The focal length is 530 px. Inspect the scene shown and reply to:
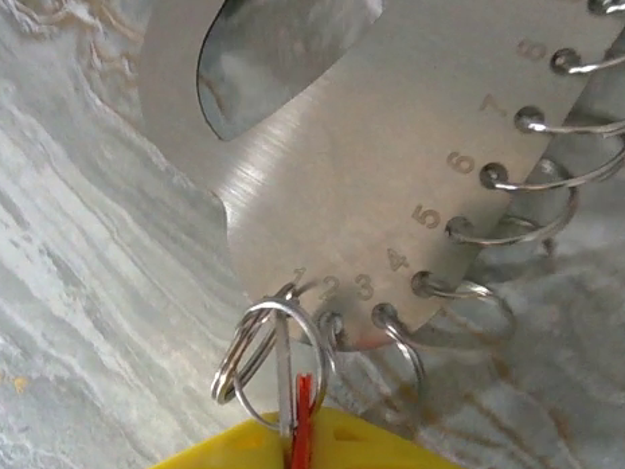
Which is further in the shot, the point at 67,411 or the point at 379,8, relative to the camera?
the point at 67,411

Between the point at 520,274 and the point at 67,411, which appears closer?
the point at 520,274

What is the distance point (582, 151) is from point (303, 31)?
0.185 ft

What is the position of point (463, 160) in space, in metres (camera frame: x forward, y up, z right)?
(0.091, 0.013, 0.026)

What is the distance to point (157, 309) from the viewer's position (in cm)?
11.6

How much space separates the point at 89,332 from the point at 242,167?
0.181 ft

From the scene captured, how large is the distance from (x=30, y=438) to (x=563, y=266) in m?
0.128

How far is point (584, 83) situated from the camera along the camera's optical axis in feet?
0.294

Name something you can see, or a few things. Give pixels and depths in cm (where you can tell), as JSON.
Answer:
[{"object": "flat brushed-steel plate", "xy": [343, 161], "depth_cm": 9.6}, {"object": "keyring", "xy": [527, 117]}, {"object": "key", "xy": [299, 450], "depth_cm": 7.3}, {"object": "small split ring", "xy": [261, 311]}]

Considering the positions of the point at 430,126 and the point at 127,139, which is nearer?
the point at 430,126

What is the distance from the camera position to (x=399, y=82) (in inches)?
3.66

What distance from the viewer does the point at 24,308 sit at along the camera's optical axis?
0.410 feet

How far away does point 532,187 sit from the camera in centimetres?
9.0

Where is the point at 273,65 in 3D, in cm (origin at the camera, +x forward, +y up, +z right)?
(10.6, 3.4, -0.8)

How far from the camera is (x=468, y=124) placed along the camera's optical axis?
9.1 cm

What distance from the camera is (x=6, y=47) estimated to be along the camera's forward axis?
123mm

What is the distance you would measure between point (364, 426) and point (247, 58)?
0.074m

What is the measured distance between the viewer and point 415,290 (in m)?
0.095
